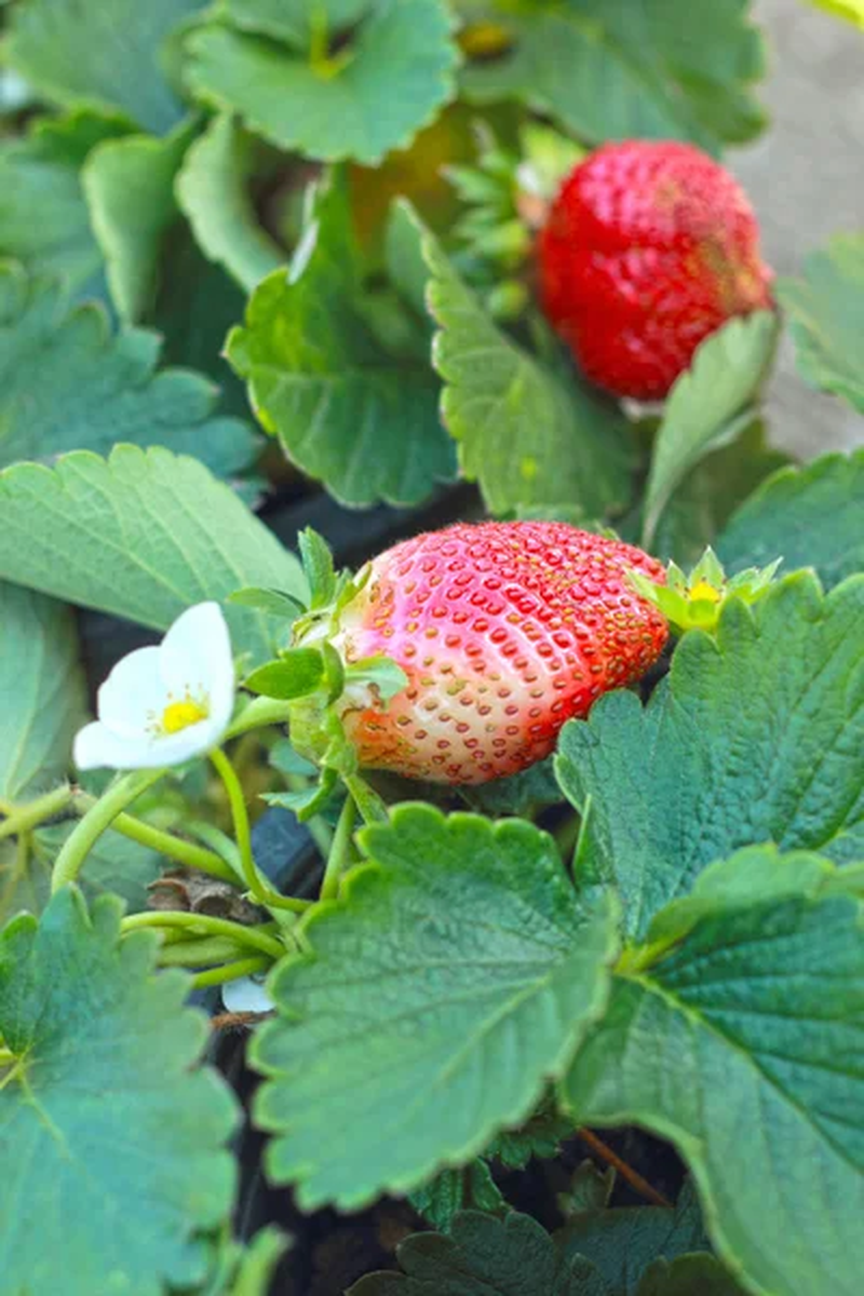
Between the strawberry seen at <487, 644> and the white strawberry flower seen at <165, 698>, who has larger size in reality?

the strawberry

Before I do anything, I need to know how wide the flower stem seen at <247, 841> is.

approximately 2 millimetres

Looking at the picture, what's the actual width of the strawberry seen at <487, 644>?

approximately 31 millimetres

How far from the green calyx seen at <320, 672> is the flower stem seen at <247, 841>?

approximately 22 millimetres

how long is the green calyx seen at <320, 672> actually, not in the image

approximately 34 millimetres

